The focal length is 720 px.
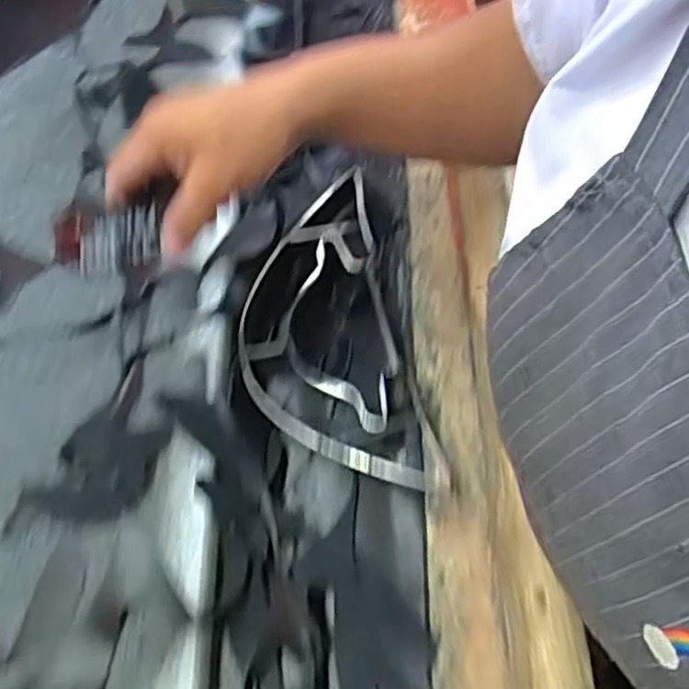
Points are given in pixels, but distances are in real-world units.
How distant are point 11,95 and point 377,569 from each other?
533 millimetres

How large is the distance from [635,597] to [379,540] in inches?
9.26

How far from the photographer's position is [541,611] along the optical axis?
0.423m

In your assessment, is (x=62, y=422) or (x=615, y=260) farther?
(x=62, y=422)

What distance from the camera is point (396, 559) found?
48.2 centimetres

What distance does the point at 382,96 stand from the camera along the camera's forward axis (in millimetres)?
441

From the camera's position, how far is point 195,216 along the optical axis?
433 mm

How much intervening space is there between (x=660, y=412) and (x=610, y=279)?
0.179 ft

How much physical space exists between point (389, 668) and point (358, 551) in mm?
74

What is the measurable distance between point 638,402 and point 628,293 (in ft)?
0.131

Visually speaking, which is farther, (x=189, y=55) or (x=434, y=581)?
(x=189, y=55)

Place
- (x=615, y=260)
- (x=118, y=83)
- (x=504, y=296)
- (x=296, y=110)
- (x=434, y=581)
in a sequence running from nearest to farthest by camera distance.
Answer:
(x=615, y=260), (x=504, y=296), (x=296, y=110), (x=434, y=581), (x=118, y=83)

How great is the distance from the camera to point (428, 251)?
23.07 inches

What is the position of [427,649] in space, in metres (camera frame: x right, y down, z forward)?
(0.052, 0.192, 0.454)

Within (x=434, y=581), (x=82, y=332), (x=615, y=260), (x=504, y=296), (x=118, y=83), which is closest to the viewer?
(x=615, y=260)

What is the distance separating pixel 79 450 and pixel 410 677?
0.267 metres

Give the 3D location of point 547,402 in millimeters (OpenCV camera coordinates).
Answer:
(85, 24, 303)

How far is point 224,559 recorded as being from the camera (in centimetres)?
48.1

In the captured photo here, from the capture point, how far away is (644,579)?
0.266m

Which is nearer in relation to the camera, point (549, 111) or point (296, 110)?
point (549, 111)

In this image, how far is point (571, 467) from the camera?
0.292 metres

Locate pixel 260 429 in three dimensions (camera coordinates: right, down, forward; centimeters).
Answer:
(-6.2, 6.3, 53.0)

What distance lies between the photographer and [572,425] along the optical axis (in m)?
0.288
